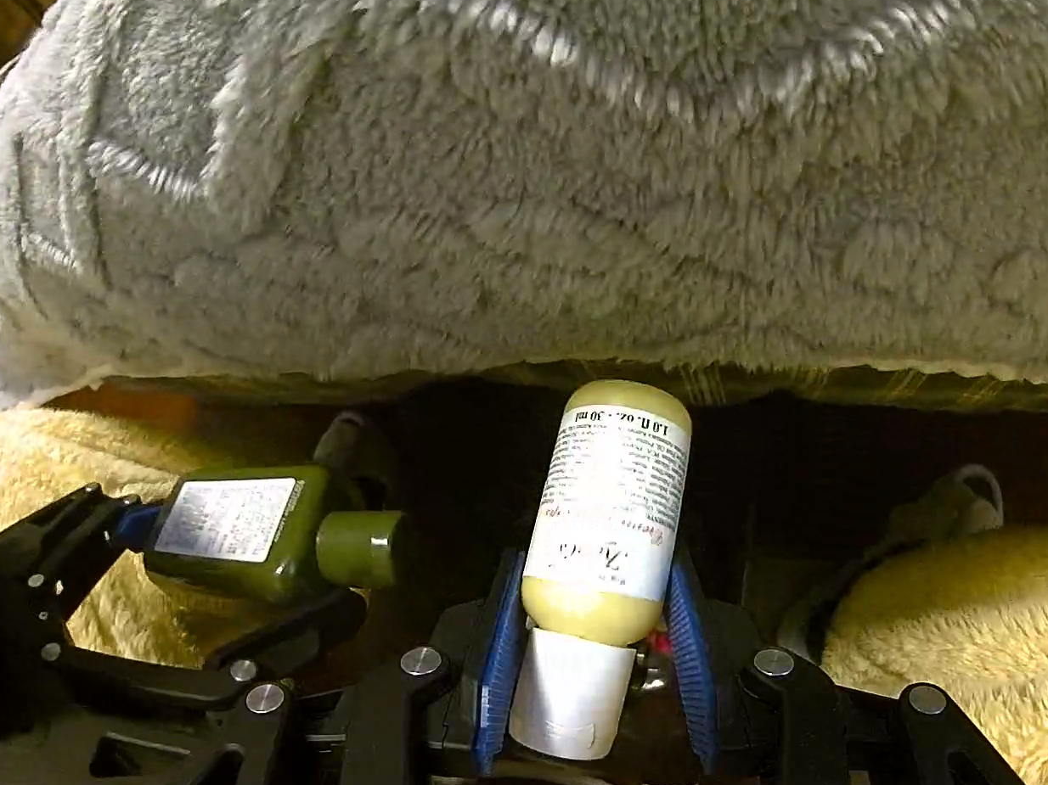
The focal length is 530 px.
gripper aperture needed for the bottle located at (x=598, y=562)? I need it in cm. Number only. 2.8
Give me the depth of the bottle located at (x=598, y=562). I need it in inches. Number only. 3.8
